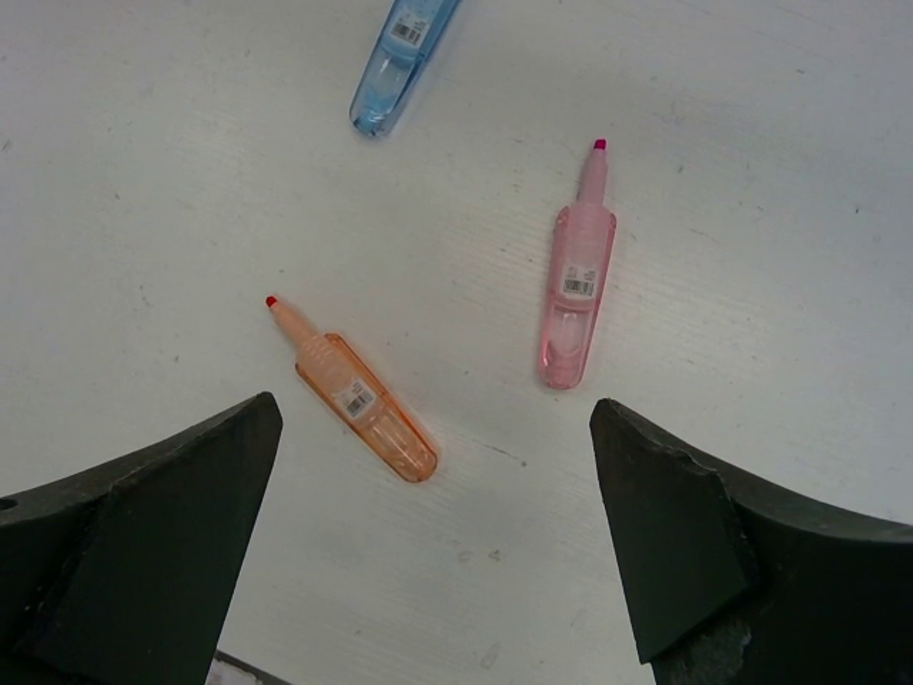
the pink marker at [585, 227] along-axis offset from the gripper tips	12.2 centimeters
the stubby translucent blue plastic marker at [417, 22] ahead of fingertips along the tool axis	19.9 centimeters
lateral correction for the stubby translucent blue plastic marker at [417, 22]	Left
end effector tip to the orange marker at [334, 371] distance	12.8 centimeters
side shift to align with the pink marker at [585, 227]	6.4 centimeters right
